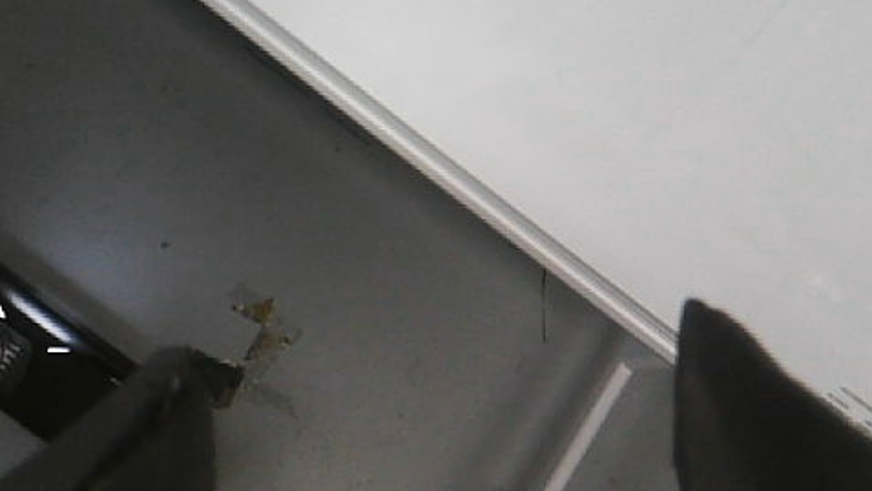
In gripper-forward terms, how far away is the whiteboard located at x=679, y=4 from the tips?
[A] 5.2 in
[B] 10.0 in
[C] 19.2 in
[B] 10.0 in
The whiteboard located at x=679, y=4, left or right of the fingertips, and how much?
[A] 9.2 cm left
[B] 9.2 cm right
[B] 9.2 cm right
